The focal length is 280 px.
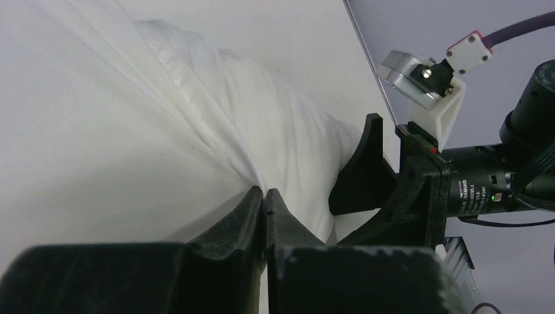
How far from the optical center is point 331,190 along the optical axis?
0.290 m

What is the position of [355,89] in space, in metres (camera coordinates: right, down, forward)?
(0.169, -0.151, 0.602)

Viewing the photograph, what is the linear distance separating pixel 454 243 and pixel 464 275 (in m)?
0.085

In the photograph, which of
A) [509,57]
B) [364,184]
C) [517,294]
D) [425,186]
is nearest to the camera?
[425,186]

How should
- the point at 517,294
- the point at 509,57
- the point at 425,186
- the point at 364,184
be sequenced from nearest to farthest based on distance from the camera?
the point at 425,186 → the point at 364,184 → the point at 509,57 → the point at 517,294

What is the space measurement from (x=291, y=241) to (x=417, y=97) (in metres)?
0.159

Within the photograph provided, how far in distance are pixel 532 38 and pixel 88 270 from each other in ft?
2.337

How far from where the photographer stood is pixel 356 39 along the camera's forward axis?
64.2cm

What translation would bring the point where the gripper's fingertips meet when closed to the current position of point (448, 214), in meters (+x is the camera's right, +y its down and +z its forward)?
(0.137, 0.024, 0.065)

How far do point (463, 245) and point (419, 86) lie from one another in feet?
2.402

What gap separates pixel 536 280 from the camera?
2.076 feet

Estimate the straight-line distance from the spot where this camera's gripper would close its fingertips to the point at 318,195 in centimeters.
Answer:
12.9

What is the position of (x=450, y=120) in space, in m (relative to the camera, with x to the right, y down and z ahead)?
(0.123, -0.029, 0.198)

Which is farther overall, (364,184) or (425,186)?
(364,184)

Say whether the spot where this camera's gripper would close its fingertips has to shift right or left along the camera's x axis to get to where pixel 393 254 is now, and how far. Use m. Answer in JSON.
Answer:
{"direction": "right", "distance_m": 0.019}

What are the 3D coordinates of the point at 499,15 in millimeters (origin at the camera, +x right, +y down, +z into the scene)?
(417, -271, 523)

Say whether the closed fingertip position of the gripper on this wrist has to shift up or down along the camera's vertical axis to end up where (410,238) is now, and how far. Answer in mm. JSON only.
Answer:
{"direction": "down", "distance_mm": 37}

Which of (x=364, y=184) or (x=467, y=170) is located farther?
(x=364, y=184)

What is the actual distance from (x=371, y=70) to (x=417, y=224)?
54.2cm

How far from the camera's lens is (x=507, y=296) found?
69.0cm

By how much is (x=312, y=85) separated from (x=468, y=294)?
669 mm

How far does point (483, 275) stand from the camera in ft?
2.346

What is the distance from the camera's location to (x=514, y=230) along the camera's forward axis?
0.629 m

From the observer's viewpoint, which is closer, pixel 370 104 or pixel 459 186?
pixel 459 186

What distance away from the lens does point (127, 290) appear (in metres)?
0.030

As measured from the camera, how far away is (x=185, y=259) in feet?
0.121

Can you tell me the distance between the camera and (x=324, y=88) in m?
0.545
